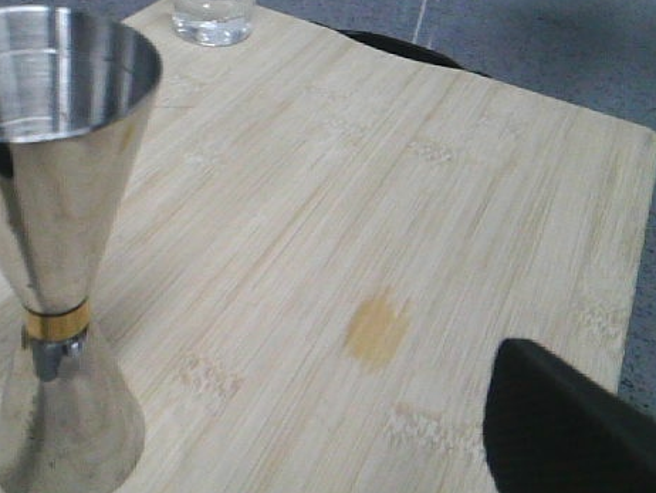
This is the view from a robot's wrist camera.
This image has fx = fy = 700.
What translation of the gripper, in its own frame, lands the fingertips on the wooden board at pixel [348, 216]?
4.6 cm to the right; 3.9 cm down; 15.7 cm forward.
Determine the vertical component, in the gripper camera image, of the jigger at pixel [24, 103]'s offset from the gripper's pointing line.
3.7 cm up.
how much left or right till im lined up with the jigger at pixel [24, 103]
4.2 cm to the left.
